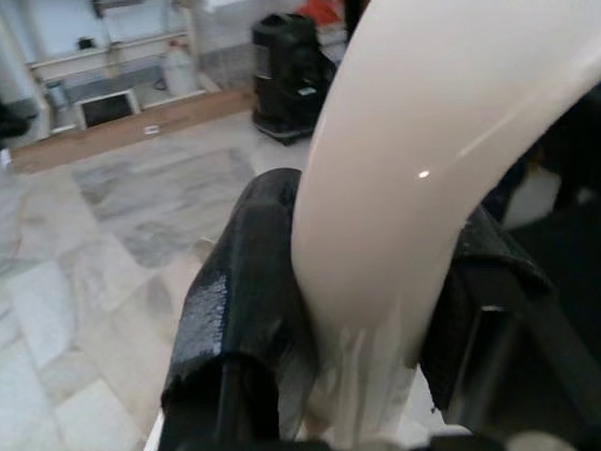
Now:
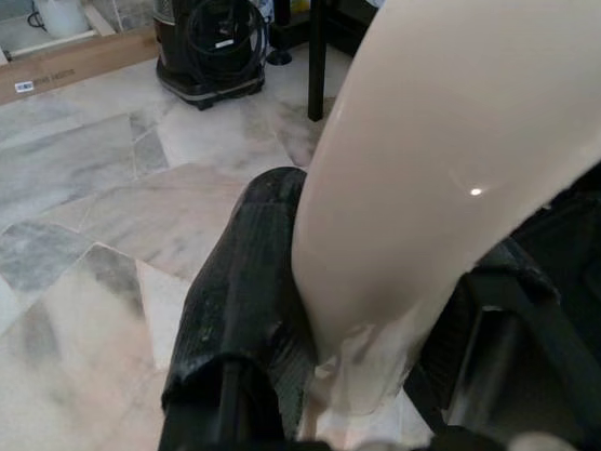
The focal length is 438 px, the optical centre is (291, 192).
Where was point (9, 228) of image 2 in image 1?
[138, 226]
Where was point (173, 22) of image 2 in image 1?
[269, 76]
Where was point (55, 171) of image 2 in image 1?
[172, 188]
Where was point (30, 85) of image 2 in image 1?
[156, 129]
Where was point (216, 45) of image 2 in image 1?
[301, 93]
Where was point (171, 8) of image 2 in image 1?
[268, 66]
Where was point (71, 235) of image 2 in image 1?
[183, 231]
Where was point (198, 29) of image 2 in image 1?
[288, 81]
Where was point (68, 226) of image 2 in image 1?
[181, 225]
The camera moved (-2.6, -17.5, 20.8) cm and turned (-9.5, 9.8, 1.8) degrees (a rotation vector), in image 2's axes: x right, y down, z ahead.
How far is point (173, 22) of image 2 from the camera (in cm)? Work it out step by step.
In image 1: (269, 76)
Lens distortion: small
Without the rotation = (269, 76) rotated by (9.5, -9.8, -1.8) degrees = (183, -8)
Disparity in y = -8 - 22 = -30 px
Pixels from centre = -8 - 192 = -200 px
Depth = (focal length * move down - pixels from centre * move ahead) / disparity = (438 * (-17.5) - (-200) * 20.8) / (-30) = (-7665 - (-4160)) / (-30) = -3505 / (-30) = 116.8 cm
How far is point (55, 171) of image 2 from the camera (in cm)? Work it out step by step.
In image 1: (172, 188)
Lens distortion: small
Without the rotation = (172, 188) rotated by (9.5, -9.8, -1.8) degrees = (83, 117)
Disparity in y = 117 - 171 = -54 px
Pixels from centre = 117 - 192 = -75 px
Depth = (focal length * move down - pixels from centre * move ahead) / disparity = (438 * (-17.5) - (-75) * 20.8) / (-54) = (-7665 - (-1560)) / (-54) = -6105 / (-54) = 113.1 cm
